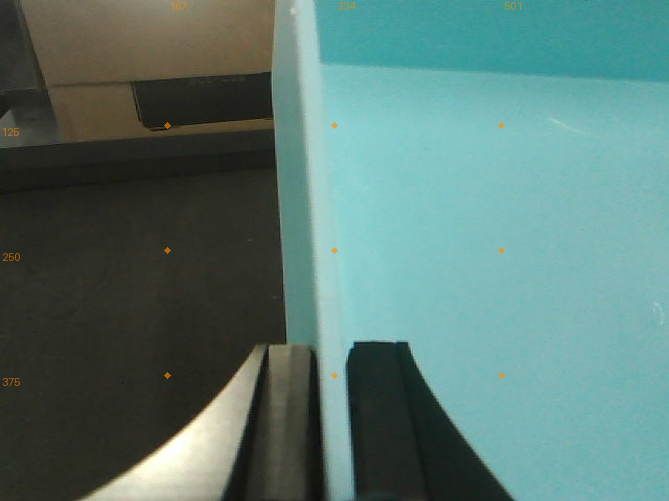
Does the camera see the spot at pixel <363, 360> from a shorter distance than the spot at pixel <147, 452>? Yes.
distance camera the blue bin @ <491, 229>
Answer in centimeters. About 20.9 centimeters.
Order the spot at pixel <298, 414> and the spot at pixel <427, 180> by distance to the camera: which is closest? The spot at pixel <298, 414>.
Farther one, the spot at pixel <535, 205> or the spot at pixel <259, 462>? The spot at pixel <535, 205>.
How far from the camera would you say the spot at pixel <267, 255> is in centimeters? About 74.1 centimeters.
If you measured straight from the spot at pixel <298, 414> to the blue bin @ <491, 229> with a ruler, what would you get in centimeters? About 14.1 centimeters.
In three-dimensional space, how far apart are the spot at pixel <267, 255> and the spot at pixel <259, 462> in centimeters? About 66.4 centimeters.
